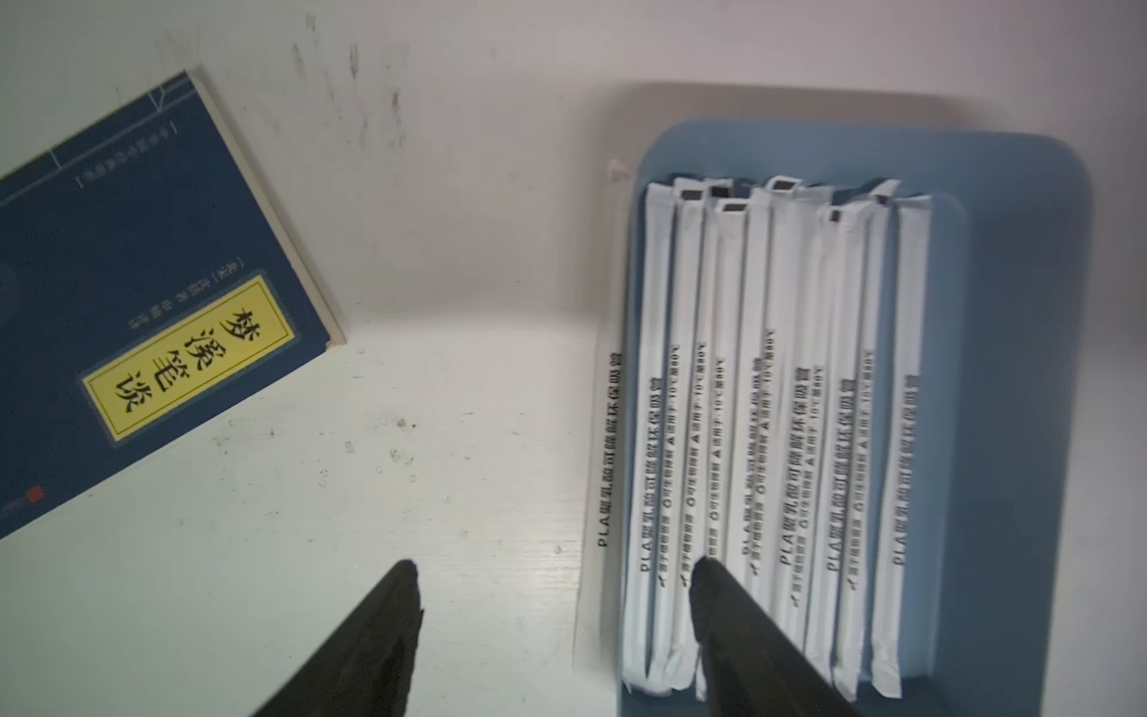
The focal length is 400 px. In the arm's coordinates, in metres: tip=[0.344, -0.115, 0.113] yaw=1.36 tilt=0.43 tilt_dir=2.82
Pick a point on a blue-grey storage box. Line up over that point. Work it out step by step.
Blue-grey storage box: at (1009, 187)
Going straight down, the gripper lands at: (557, 452)
Gap right in the image ≈ 0.216 m
Gap up in the image ≈ 0.120 m
Image right, in the arm's axes = (cos(yaw), sin(yaw)) = (cos(1.36), sin(1.36)) = (0.209, 0.978)
Image up, in the arm's axes = (-sin(yaw), cos(yaw)) = (-0.978, 0.209)
Move = gap right · image right + gap up · image up = 0.216 · (0.209, 0.978) + 0.120 · (-0.978, 0.209) = (-0.072, 0.236) m
Target = tip + move = (0.344, -0.115) + (-0.072, 0.236) = (0.272, 0.121) m
Distance to move = √((-0.072)² + 0.236²) = 0.247 m
Lined up already (within 0.02 m)? 0.247 ≥ 0.02, so no
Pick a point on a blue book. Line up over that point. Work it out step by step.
Blue book: at (161, 302)
Going straight down, the gripper lands at: (557, 452)
Gap right in the image ≈ -0.177 m
Gap up in the image ≈ 0.068 m
Image right, in the arm's axes = (cos(yaw), sin(yaw)) = (cos(1.36), sin(1.36)) = (0.209, 0.978)
Image up, in the arm's axes = (-sin(yaw), cos(yaw)) = (-0.978, 0.209)
Move = gap right · image right + gap up · image up = -0.177 · (0.209, 0.978) + 0.068 · (-0.978, 0.209) = (-0.103, -0.159) m
Target = tip + move = (0.344, -0.115) + (-0.103, -0.159) = (0.241, -0.274) m
Distance to move = √((-0.103)² + (-0.159)²) = 0.189 m
Lined up already (within 0.02 m)? 0.189 ≥ 0.02, so no
